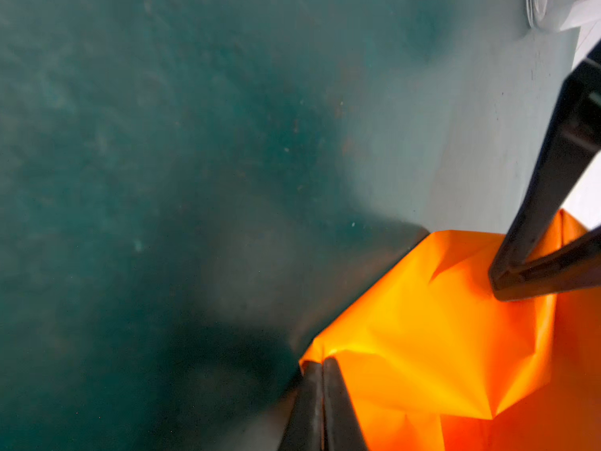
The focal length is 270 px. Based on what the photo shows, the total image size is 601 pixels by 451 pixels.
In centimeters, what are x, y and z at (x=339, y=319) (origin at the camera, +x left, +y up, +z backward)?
(-1.7, -3.7, -11.1)

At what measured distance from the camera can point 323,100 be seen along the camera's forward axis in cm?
9.1

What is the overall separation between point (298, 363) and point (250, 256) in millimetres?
46

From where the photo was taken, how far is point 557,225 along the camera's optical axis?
0.379 feet

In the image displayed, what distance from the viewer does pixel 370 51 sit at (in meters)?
0.10

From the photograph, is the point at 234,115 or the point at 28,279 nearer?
the point at 28,279

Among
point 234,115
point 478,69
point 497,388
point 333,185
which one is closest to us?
point 234,115

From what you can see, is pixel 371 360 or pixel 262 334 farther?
pixel 371 360

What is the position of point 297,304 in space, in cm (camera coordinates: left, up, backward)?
(0.1, -2.6, -9.5)

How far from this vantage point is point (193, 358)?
0.07m

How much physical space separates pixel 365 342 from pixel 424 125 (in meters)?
0.11

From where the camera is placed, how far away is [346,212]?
107mm

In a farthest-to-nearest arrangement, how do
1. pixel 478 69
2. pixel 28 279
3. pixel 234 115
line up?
pixel 478 69 > pixel 234 115 > pixel 28 279

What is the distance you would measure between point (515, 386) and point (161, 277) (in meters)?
0.16

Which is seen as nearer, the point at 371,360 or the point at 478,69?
the point at 371,360

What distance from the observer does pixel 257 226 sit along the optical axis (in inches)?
3.16

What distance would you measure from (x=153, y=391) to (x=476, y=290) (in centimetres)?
14.8

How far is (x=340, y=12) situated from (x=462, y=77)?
12.0 cm

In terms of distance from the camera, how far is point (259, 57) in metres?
0.07

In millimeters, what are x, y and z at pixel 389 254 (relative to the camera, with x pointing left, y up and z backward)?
(-45, -14, -133)

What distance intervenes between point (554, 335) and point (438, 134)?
0.382 feet

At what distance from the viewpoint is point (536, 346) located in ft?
0.41

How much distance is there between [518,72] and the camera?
0.847 ft
